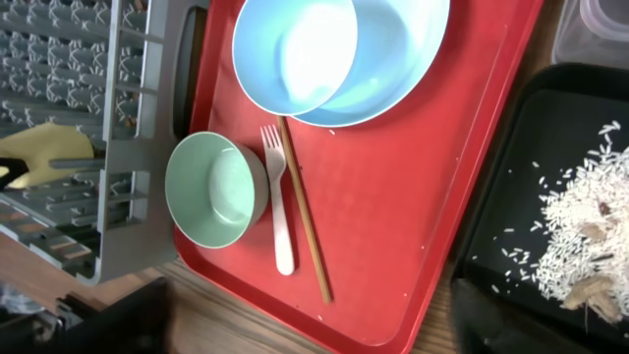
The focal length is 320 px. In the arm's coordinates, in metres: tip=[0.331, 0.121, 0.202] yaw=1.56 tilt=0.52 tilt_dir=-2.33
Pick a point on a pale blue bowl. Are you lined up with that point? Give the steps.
Pale blue bowl: pixel (296, 34)
Spot straight below the gripper: (403, 197)
Offset right in the picture ≈ -0.106 m
Offset up in the picture ≈ 0.155 m
Picture right, in the arm's axes = (cos(yaw), sin(yaw)) = (cos(1.56), sin(1.56)) = (0.011, 1.000)
Picture up, in the arm's axes = (-sin(yaw), cos(yaw)) = (-1.000, 0.011)
Move = offset right × picture right + offset up × picture up = -0.106 × (0.011, 1.000) + 0.155 × (-1.000, 0.011) = (-0.156, -0.104) m
Target = tip + move = (0.331, 0.121) + (-0.156, -0.104) = (0.175, 0.017) m
Distance to move = √((-0.156)² + (-0.104)²) = 0.187 m
Lined up (within 0.02 m)? 0.187 ≥ 0.02, so no
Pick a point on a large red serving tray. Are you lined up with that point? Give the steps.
Large red serving tray: pixel (389, 171)
Spot straight below the gripper: (403, 197)
Offset right in the picture ≈ -0.013 m
Offset up in the picture ≈ 0.023 m
Picture right, in the arm's axes = (cos(yaw), sin(yaw)) = (cos(1.56), sin(1.56)) = (0.011, 1.000)
Picture up, in the arm's axes = (-sin(yaw), cos(yaw)) = (-1.000, 0.011)
Move = offset right × picture right + offset up × picture up = -0.013 × (0.011, 1.000) + 0.023 × (-1.000, 0.011) = (-0.023, -0.013) m
Target = tip + move = (0.331, 0.121) + (-0.023, -0.013) = (0.308, 0.108) m
Distance to move = √((-0.023)² + (-0.013)²) = 0.026 m
Lined up (within 0.02 m)? 0.026 ≥ 0.02, so no
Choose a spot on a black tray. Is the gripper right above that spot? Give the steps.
Black tray: pixel (573, 99)
Spot straight below the gripper: (403, 197)
Offset right in the picture ≈ 0.118 m
Offset up in the picture ≈ 0.079 m
Picture right, in the arm's axes = (cos(yaw), sin(yaw)) = (cos(1.56), sin(1.56)) = (0.011, 1.000)
Picture up, in the arm's axes = (-sin(yaw), cos(yaw)) = (-1.000, 0.011)
Move = offset right × picture right + offset up × picture up = 0.118 × (0.011, 1.000) + 0.079 × (-1.000, 0.011) = (-0.078, 0.119) m
Target = tip + move = (0.331, 0.121) + (-0.078, 0.119) = (0.253, 0.240) m
Distance to move = √((-0.078)² + 0.119²) = 0.142 m
Lined up (within 0.02 m)? 0.142 ≥ 0.02, so no
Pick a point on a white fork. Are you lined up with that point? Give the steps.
White fork: pixel (273, 148)
Spot straight below the gripper: (403, 197)
Offset right in the picture ≈ -0.133 m
Offset up in the picture ≈ 0.043 m
Picture right, in the arm's axes = (cos(yaw), sin(yaw)) = (cos(1.56), sin(1.56)) = (0.011, 1.000)
Picture up, in the arm's axes = (-sin(yaw), cos(yaw)) = (-1.000, 0.011)
Move = offset right × picture right + offset up × picture up = -0.133 × (0.011, 1.000) + 0.043 × (-1.000, 0.011) = (-0.044, -0.133) m
Target = tip + move = (0.331, 0.121) + (-0.044, -0.133) = (0.287, -0.012) m
Distance to move = √((-0.044)² + (-0.133)²) = 0.140 m
Lined up (within 0.02 m)? 0.140 ≥ 0.02, so no
